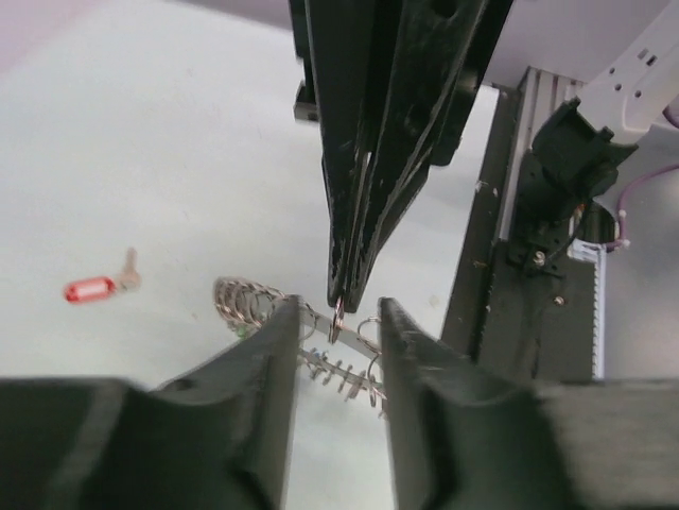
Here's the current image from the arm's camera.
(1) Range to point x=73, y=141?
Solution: Looking through the camera, point x=73, y=141 is about 54.5cm away.
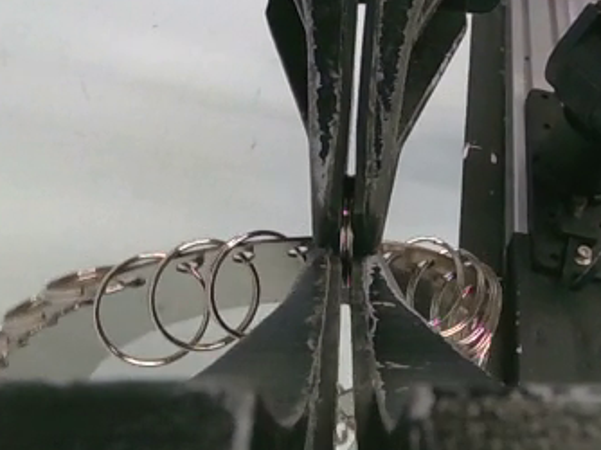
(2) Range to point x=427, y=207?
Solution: Looking through the camera, point x=427, y=207 is about 52.4cm away.
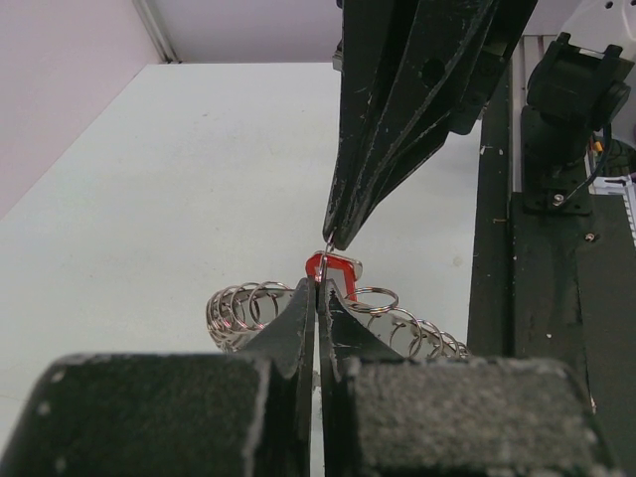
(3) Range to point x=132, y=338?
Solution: Looking through the camera, point x=132, y=338 is about 44.6cm away.
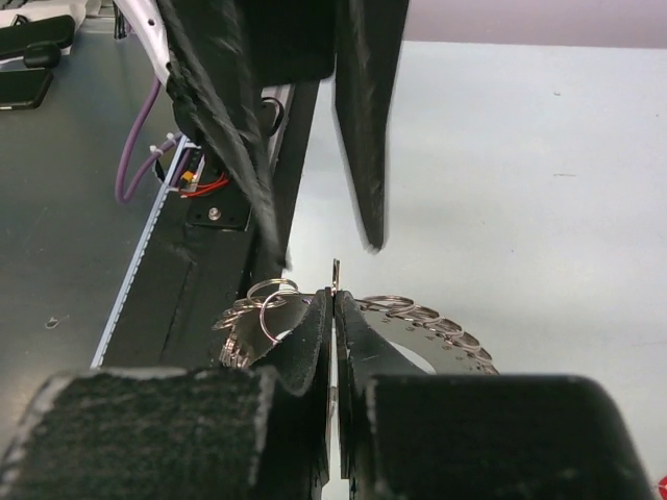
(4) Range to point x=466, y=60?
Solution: Looking through the camera, point x=466, y=60 is about 58.4cm away.
